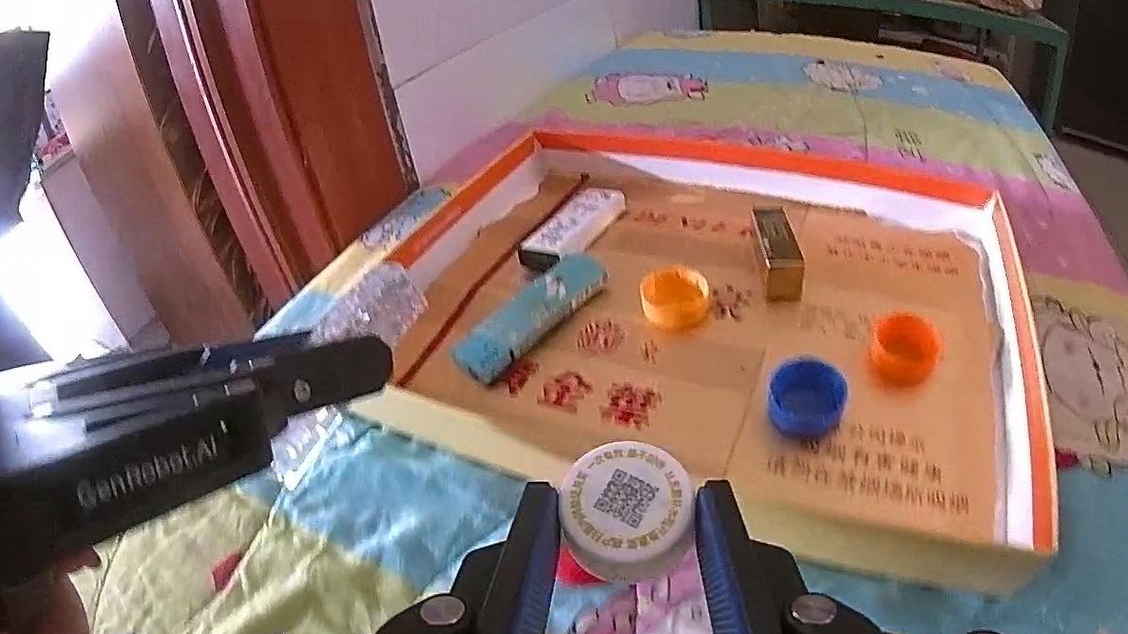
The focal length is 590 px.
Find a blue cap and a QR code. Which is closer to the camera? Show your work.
Blue cap: at (808, 393), depth ≈ 22.1 cm
QR code: at (628, 496), depth ≈ 12.1 cm
Comparison: 12.1 < 22.1
Closer to the camera: QR code
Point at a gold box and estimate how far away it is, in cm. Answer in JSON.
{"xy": [781, 260], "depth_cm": 25.7}
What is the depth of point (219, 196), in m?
0.407
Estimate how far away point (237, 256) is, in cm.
45.2
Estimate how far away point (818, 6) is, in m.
1.647
